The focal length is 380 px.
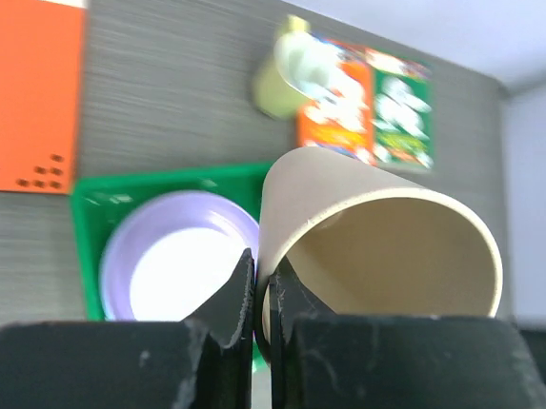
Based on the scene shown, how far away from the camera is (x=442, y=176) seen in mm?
703

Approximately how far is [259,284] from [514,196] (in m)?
0.874

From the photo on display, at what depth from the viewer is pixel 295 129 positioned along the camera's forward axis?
57.1 cm

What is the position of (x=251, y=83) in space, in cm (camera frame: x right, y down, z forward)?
(-3.2, -17.7, 54.8)

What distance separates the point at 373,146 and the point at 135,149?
360mm

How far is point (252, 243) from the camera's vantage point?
48.4 centimetres

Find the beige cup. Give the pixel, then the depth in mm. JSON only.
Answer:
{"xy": [388, 246], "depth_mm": 186}

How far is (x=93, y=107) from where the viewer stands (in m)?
0.450

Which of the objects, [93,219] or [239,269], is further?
[93,219]

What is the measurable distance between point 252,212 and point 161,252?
0.628ft

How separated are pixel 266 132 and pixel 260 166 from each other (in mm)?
99

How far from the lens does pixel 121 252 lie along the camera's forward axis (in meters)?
0.412

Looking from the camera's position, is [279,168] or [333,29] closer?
[279,168]

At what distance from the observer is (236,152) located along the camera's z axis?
20.68 inches

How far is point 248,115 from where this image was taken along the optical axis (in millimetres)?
540

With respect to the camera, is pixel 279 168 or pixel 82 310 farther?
pixel 82 310

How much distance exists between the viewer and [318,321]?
35 mm

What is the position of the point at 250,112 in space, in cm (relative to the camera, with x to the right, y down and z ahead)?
(-3.3, -13.2, 54.2)
